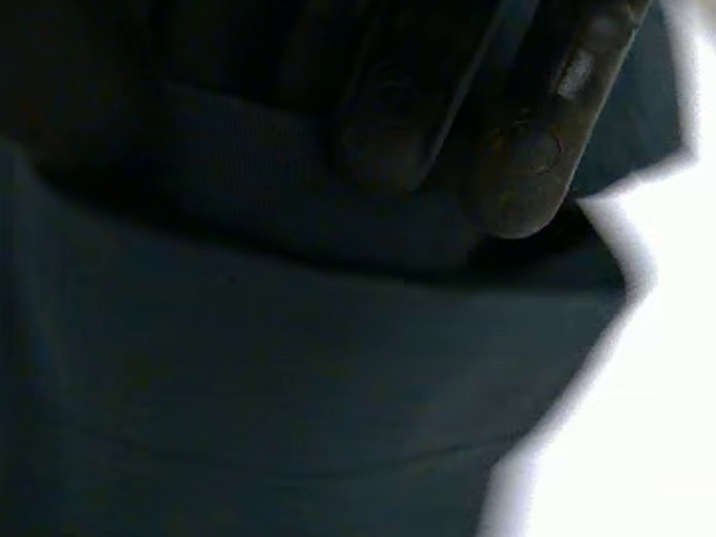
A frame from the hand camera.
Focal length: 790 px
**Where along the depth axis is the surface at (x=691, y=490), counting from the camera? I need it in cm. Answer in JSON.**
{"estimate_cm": 28.5}

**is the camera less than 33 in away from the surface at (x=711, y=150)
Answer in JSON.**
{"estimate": true}

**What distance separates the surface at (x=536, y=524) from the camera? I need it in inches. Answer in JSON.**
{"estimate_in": 9.3}

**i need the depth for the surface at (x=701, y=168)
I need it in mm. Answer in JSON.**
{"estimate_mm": 452}

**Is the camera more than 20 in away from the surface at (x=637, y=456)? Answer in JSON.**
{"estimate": false}

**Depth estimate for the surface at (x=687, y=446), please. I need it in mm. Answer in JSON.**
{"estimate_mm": 298}

